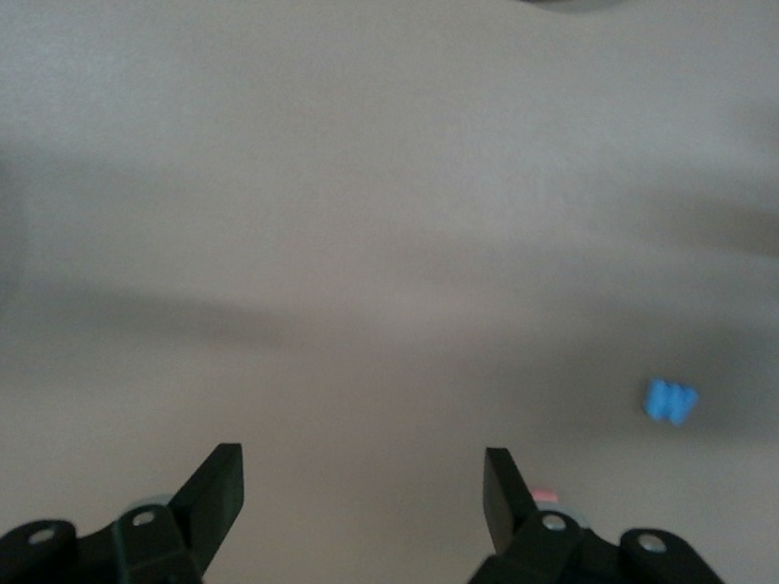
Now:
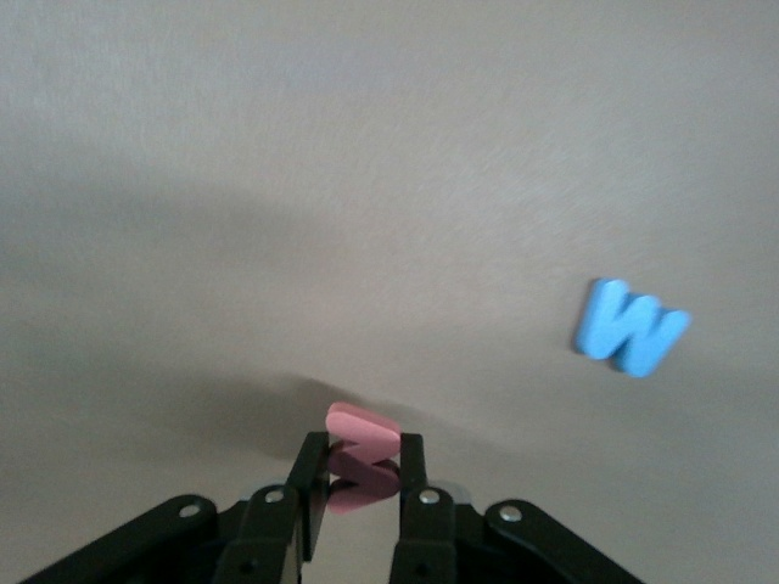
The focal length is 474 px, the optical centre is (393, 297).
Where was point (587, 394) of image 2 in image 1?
[650, 432]
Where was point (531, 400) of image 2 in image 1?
[624, 439]
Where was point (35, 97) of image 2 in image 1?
[408, 355]
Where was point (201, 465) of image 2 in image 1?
[479, 493]
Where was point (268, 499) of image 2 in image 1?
on the gripper
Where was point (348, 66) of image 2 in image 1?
[538, 315]
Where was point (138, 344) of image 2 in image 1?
[451, 447]
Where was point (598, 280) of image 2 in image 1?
[649, 378]
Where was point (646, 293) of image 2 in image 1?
[675, 383]
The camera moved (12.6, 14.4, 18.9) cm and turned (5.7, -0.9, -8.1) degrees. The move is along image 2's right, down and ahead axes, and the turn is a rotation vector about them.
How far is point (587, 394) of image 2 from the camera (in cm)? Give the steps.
Match in image 1: (650, 432)
Lens distortion: small
Corrected for the turn = (650, 432) rotated by (-5.7, 0.9, 8.1) degrees = (644, 524)
Parallax in y = 524 − 394 = 130 px
Pixels from centre = 524 − 297 = 227 px
Depth = (focal length × move down − pixels from centre × move ahead) / parallax = (474 × 14.4 − 227 × 18.9) / 130 = (6825.6 − 4290.3) / 130 = 2535.3 / 130 = 19.5 cm
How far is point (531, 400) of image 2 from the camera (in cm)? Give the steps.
Match in image 1: (624, 439)
Lens distortion: small
Corrected for the turn = (624, 439) rotated by (-5.7, 0.9, 8.1) degrees = (616, 527)
Parallax in y = 527 − 400 = 127 px
Pixels from centre = 527 − 297 = 230 px
Depth = (focal length × move down − pixels from centre × move ahead) / parallax = (474 × 14.4 − 230 × 18.9) / 127 = (6825.6 − 4347) / 127 = 2478.6 / 127 = 19.5 cm
